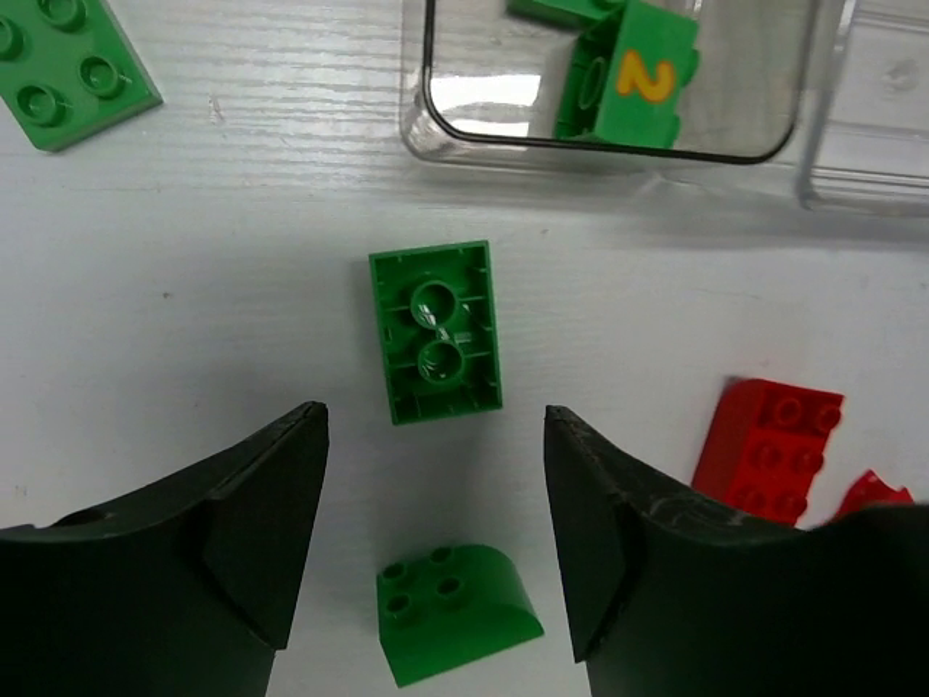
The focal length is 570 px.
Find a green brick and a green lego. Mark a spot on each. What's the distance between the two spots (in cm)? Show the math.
Green brick: at (433, 291), depth ~ 15.4 cm
Green lego: at (453, 609), depth ~ 17.0 cm
Difference in the image plane ~ 9.3 cm
Depth difference = 17.0 - 15.4 = 1.6 cm
Straight-line distance = sqrt(difference in the image plane**2 + depth difference**2) = sqrt(9.3**2 + 1.6**2) = 9.4 cm
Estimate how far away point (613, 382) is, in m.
0.19
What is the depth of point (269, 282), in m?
0.17
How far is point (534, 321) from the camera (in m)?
0.18
